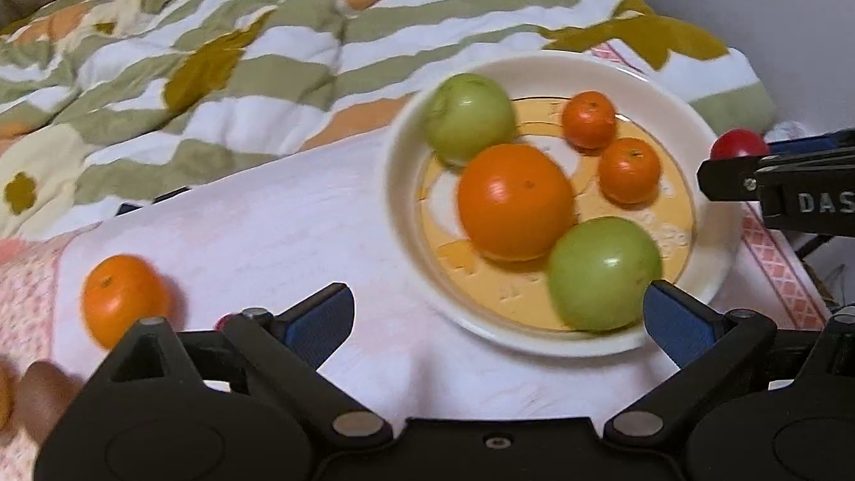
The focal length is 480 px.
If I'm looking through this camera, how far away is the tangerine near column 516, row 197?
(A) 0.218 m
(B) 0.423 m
A

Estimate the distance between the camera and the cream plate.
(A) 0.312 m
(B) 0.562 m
A

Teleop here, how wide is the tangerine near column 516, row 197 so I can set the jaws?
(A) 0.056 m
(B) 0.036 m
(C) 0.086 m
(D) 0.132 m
A

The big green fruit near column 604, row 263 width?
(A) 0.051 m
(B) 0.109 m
A

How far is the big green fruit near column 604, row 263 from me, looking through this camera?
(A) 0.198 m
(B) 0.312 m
A

